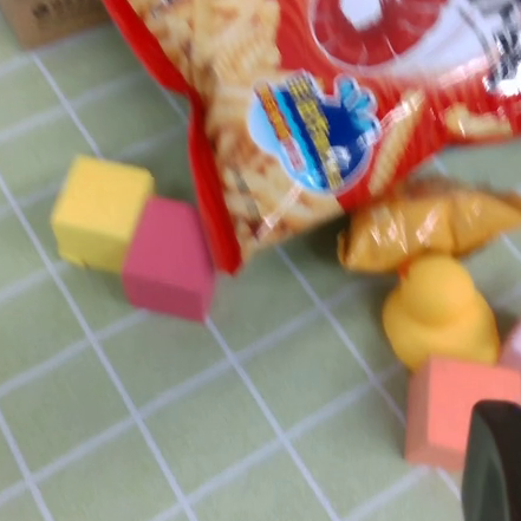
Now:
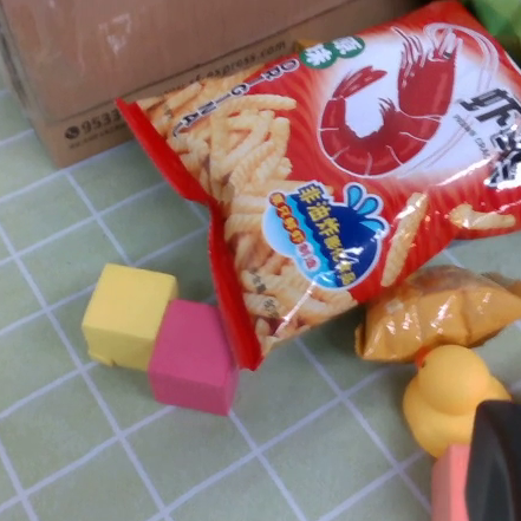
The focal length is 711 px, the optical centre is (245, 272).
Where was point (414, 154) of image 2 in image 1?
[411, 46]
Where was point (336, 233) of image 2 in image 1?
[324, 130]
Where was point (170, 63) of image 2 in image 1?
out of view
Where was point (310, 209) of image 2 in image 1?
[297, 103]
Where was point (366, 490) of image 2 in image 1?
[342, 398]
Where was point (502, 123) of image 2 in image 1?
[506, 18]
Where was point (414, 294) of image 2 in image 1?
[401, 202]
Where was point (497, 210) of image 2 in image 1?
[494, 114]
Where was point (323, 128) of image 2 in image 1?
[315, 13]
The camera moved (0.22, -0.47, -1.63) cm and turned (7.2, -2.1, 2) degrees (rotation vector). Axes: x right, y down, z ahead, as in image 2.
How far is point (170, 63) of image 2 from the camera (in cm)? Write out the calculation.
Same point in image 1: out of view, so can't triangulate
Depth by eye ~ 39.6 cm
